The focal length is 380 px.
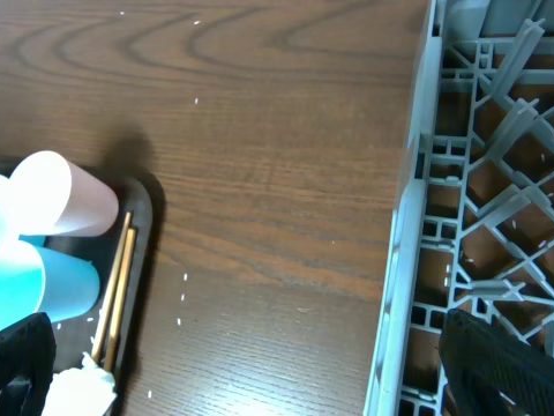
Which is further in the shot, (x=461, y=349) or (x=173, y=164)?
(x=173, y=164)

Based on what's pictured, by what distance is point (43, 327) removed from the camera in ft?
0.268

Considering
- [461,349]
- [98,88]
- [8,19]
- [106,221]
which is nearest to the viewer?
[461,349]

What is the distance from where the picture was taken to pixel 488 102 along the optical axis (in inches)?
12.23

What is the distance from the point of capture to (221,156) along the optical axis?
1.238 ft

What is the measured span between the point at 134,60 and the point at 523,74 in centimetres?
39.3

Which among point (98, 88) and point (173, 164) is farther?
point (98, 88)

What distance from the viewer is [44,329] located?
0.082m

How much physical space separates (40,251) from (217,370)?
187 millimetres

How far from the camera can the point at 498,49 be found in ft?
1.036

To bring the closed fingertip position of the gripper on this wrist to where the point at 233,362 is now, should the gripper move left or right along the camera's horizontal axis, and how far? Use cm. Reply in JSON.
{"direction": "left", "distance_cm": 3.2}

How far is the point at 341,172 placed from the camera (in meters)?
0.343

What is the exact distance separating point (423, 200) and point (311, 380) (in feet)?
0.588

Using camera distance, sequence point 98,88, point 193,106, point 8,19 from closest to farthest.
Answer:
point 193,106, point 98,88, point 8,19

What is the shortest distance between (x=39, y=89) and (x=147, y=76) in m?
0.167

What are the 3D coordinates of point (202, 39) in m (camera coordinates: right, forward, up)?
(-0.084, 0.416, 0.190)

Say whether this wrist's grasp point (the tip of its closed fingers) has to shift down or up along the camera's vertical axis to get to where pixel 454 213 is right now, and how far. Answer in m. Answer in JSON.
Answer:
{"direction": "up", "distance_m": 0.030}

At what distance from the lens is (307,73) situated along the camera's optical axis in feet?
1.225

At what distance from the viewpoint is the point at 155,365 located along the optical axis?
0.346 metres

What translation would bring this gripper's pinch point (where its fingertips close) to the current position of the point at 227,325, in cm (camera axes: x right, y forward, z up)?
(-3.8, 24.3, -7.2)

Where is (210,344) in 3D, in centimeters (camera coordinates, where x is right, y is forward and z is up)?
(-6.1, 33.8, -12.5)

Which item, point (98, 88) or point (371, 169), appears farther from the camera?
point (98, 88)

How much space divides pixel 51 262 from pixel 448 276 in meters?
0.327

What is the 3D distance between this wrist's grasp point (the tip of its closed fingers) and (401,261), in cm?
14.6

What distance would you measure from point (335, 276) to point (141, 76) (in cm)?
31.5

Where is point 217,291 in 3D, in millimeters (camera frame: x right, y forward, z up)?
(-56, 347, -78)

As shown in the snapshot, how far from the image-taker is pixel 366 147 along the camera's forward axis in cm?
34.2
